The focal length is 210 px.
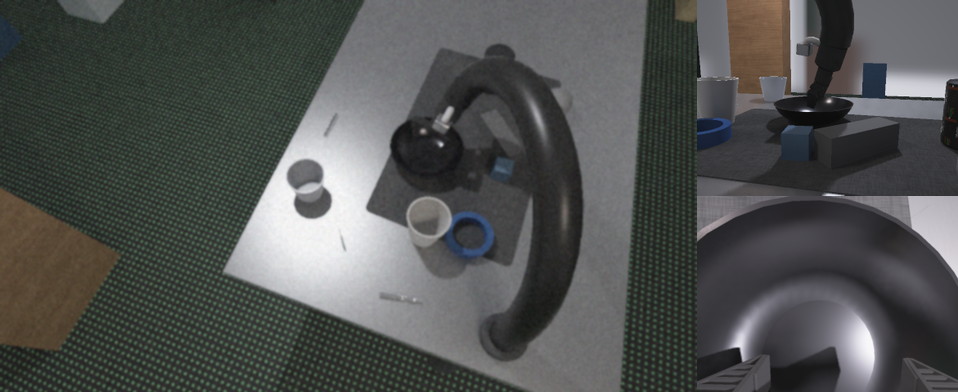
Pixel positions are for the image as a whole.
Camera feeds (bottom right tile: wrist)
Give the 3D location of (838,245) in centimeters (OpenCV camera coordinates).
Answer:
(0.7, -3.1, 13.7)

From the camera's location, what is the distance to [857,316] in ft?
0.484

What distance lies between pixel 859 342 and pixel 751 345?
70 millimetres

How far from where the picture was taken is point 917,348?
0.140 metres

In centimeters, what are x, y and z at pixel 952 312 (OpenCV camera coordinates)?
(7.7, 1.1, 12.7)

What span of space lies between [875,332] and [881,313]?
0.014m

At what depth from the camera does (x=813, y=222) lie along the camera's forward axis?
0.126m

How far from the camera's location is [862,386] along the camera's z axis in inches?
5.49

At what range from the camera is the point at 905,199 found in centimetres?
17.6

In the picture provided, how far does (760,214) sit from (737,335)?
0.233 feet

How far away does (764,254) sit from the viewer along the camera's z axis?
128 millimetres

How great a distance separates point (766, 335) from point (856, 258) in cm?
7.7

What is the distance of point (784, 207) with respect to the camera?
4.51 inches

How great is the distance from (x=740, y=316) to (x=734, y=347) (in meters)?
0.018

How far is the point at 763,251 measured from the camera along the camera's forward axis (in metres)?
0.127

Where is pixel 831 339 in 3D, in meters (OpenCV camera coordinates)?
(0.003, 0.030, 0.142)

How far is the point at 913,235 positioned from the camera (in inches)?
4.82

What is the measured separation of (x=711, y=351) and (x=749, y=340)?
0.021 m
